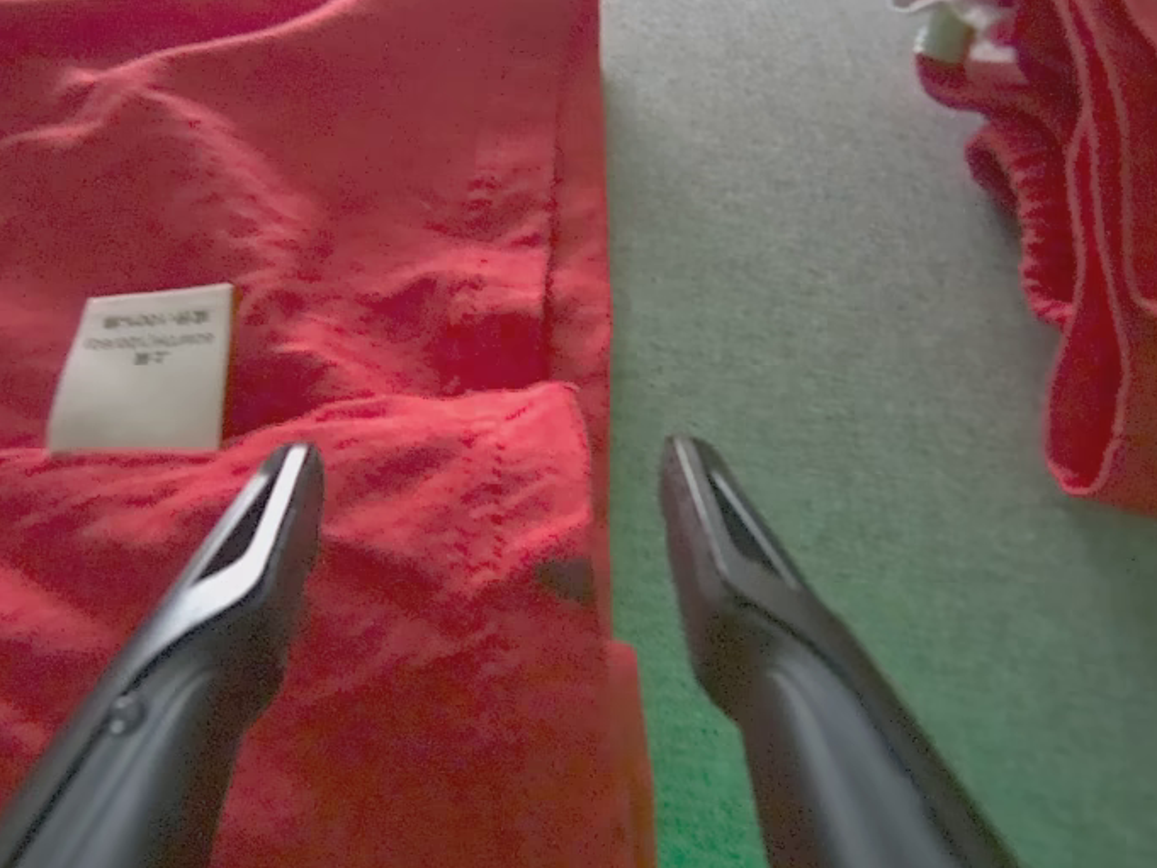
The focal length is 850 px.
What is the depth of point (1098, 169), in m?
0.140
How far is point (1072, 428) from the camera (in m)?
0.145
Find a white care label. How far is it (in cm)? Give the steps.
Pixel: (138, 398)
Edges: (64, 368), (229, 366)
Span in the image = √((229 − 64)² + (368 − 366)²) = 165 px
Real span ≈ 2.8 cm
Depth = focal length × real span ÷ span in the image = 850 × 2.8 ÷ 165 = 14.4 cm
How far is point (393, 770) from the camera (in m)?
0.105
